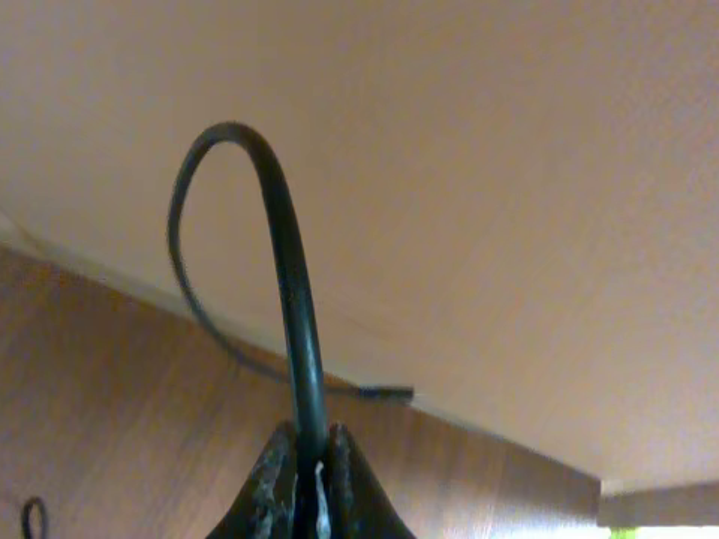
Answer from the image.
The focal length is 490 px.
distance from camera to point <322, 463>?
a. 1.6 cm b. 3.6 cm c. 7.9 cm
c

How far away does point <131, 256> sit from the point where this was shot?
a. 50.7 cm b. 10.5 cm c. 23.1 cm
a

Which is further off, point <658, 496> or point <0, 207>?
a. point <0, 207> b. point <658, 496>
a

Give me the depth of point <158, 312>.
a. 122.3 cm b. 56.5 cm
b

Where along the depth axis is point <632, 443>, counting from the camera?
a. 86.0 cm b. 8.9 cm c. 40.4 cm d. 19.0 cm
c

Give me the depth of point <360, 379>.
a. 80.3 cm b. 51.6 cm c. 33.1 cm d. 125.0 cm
b

